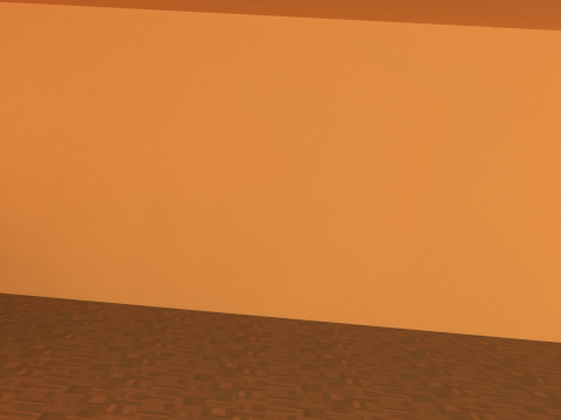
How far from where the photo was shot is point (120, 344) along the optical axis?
4707 mm

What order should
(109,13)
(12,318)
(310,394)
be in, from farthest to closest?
1. (109,13)
2. (12,318)
3. (310,394)

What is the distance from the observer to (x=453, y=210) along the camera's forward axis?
596cm

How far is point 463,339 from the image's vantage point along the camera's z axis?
5.77 meters

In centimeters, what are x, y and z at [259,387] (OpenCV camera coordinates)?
(-9, 68, 408)

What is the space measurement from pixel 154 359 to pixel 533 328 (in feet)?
8.08

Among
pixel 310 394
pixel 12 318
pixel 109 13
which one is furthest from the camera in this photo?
pixel 109 13

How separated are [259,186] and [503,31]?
1.61 metres

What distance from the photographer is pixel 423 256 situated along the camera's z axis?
5.97 m

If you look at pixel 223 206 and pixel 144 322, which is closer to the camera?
pixel 144 322

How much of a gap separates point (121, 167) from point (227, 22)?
1043 mm

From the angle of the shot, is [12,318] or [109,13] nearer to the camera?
[12,318]

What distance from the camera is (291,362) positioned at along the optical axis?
467cm

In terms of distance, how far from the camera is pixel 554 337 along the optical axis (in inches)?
236

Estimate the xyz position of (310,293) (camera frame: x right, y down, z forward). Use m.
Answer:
(0.17, 0.46, 5.99)

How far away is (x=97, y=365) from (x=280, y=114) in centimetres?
223

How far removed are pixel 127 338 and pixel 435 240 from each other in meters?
1.96

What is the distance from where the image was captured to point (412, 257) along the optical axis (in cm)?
597

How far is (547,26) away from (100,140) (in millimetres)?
2564

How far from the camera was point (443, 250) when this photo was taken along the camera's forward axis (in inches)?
235

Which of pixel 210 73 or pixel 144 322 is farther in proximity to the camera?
pixel 210 73

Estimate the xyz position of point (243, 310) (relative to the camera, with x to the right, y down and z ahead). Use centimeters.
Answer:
(-22, 57, 599)

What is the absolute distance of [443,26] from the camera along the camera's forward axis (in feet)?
19.4
